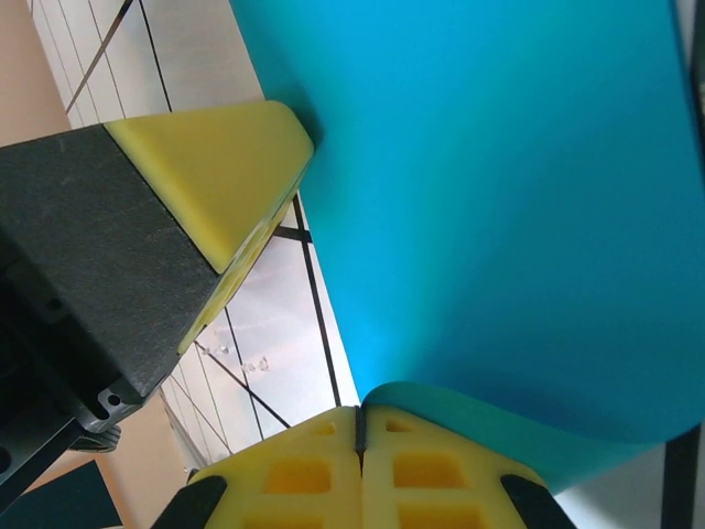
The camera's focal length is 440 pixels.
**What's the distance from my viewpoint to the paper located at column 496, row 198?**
About 74 mm.

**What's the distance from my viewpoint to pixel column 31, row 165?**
About 82 mm.

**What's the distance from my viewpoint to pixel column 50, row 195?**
About 83 mm.

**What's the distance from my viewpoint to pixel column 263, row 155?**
About 95 mm.

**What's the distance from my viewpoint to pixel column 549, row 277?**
About 71 mm.

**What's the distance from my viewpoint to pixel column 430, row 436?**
About 74 mm.

